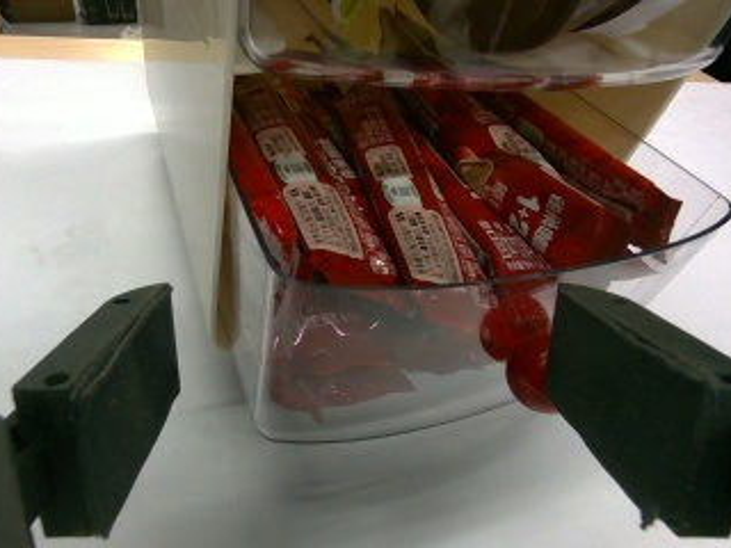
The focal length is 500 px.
1. the depth at the spot at pixel (382, 211)? In cm, please.
12 cm
2. Give me the depth of the spot at pixel (426, 512). In cm, please.
14 cm
3. Camera distance of the spot at pixel (469, 471)? In cm, please.
15 cm
4. From this vantage point, how far off is the spot at pixel (553, 115)? In cm, please.
16 cm
